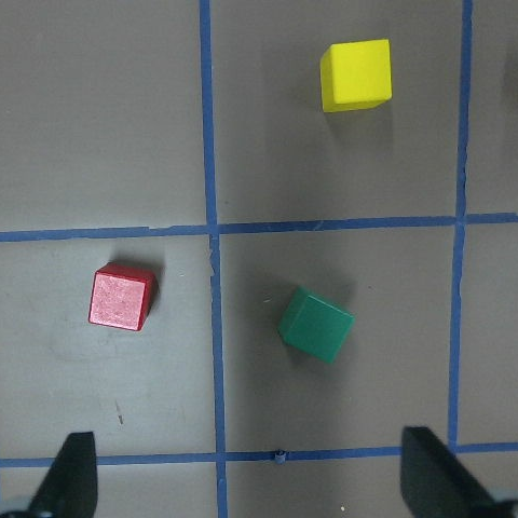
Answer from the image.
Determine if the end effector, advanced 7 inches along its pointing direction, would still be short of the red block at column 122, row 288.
yes
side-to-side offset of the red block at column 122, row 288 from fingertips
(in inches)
3.5 inches to the left
